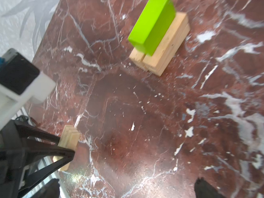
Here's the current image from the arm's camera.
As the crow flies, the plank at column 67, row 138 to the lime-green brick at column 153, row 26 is 18.5 centimeters.
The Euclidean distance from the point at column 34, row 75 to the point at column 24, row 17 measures 57.2 centimeters.
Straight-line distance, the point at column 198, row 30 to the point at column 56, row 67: 37.4 centimeters.
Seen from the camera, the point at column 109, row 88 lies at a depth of 26.5 centimeters.
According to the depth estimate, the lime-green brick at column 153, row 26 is 17.2 centimeters from the camera.
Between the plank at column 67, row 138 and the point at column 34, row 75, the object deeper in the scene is the plank at column 67, row 138.
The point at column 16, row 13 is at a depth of 50.2 centimeters.
